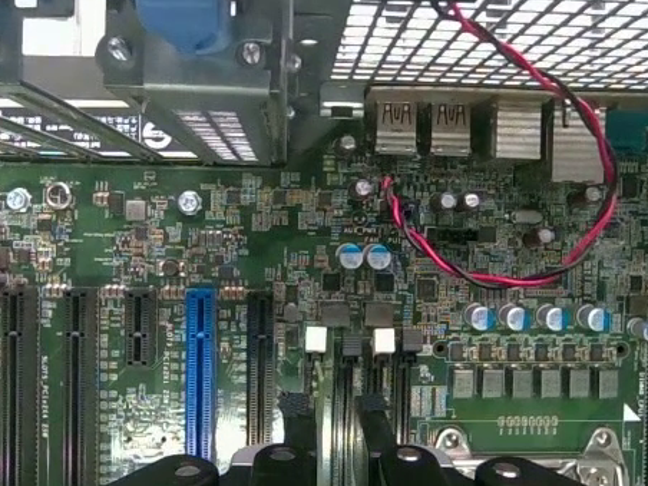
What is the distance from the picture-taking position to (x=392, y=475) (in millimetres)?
100

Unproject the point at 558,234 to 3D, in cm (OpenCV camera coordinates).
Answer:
(8.4, -0.3, 20.4)

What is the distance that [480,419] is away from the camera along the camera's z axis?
0.203 m

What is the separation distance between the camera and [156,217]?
7.66 inches

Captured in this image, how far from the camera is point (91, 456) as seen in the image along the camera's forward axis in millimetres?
194

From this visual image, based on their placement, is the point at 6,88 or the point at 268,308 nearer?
the point at 6,88

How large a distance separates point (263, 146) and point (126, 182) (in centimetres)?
6.7

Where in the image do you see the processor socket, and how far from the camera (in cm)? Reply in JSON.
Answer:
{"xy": [599, 469], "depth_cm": 20.2}

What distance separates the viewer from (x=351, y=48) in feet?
0.429

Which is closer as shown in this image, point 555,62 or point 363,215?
point 555,62

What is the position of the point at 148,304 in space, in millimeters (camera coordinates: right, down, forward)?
(-59, 21, 188)

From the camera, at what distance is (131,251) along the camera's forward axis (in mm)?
194

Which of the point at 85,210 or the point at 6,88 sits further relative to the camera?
the point at 85,210

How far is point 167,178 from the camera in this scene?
19.4 centimetres

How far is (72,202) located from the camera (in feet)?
0.631

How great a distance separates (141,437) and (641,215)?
0.642 feet

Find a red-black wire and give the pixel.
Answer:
[588,113]

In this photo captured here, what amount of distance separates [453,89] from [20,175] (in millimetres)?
146

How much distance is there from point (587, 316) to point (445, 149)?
7.9 centimetres
